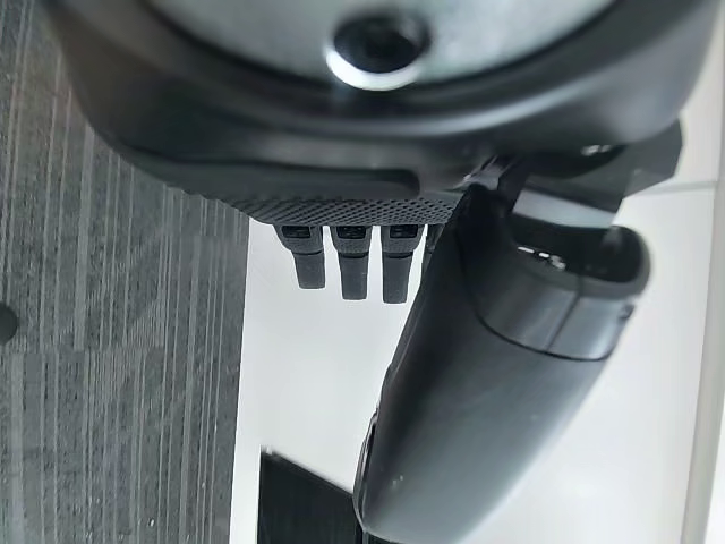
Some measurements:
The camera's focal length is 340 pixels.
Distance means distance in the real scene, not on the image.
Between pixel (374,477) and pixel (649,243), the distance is 33.1 centimetres.
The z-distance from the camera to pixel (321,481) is 53.4 centimetres.
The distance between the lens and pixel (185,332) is 63.0 centimetres.
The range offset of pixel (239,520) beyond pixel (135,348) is 11.3 centimetres.
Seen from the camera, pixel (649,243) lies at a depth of 29.7 centimetres.
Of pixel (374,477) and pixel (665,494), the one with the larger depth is pixel (665,494).
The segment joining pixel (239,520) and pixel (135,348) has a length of 39.9 centimetres.
